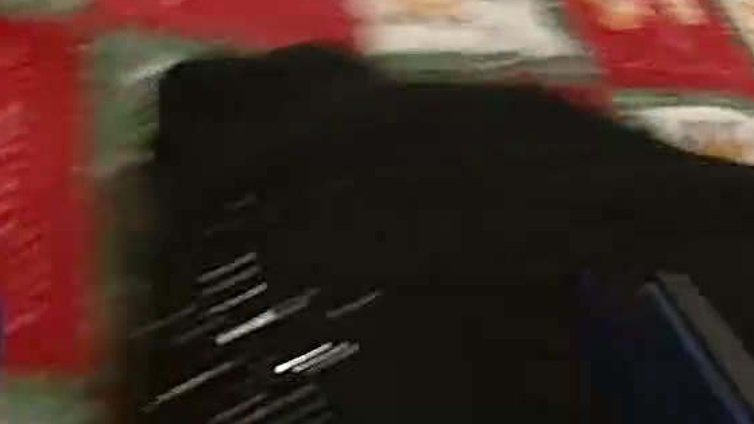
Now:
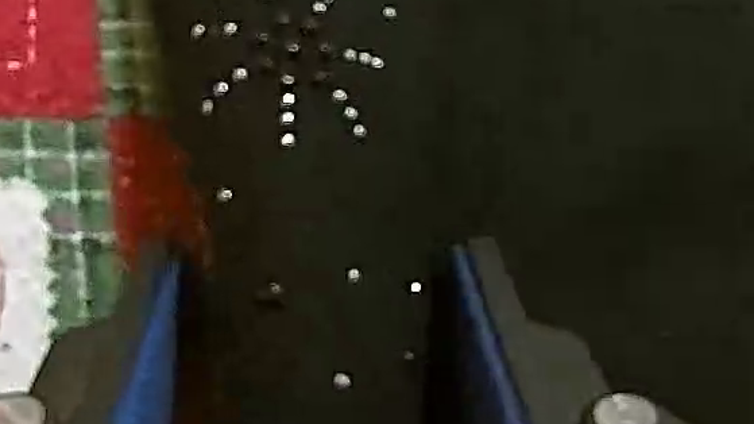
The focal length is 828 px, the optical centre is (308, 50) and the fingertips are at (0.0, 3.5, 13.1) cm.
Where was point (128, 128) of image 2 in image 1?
[116, 390]
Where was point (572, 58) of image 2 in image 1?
[519, 340]
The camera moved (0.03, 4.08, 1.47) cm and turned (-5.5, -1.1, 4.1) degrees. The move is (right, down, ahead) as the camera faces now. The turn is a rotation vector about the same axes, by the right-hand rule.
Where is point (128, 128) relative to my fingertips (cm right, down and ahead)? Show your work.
Match in image 1: (116, 390)
Lens distortion: too large to triangulate
Estimated depth ~ 13.7 cm
Right of the camera = (x - centre x) * depth / focal length = (128 - 308) * 13.7 / 828 = -3.0 cm
Down from the camera = (y - centre y) * depth / focal length = (128 - 50) * 13.7 / 828 = 1.3 cm
From the fingertips = (right, down, depth) - fingertips = (-3.0, 1.3, 13.7) - (0.0, 3.5, 13.1) = (-3.0, -2.2, 0.6) cm
Between the fingers? no
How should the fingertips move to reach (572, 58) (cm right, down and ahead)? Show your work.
Match in image 1: (519, 340)
Lens distortion: too large to triangulate
Estimated depth ~ 14.6 cm
Right of the camera ~ 4.8 cm
Down from the camera ~ 0.2 cm
From the fingertips = (right, down, depth) - fingertips = (4.8, 0.2, 14.6) - (0.0, 3.5, 13.1) = (4.8, -3.3, 1.5) cm
Between the fingers? no
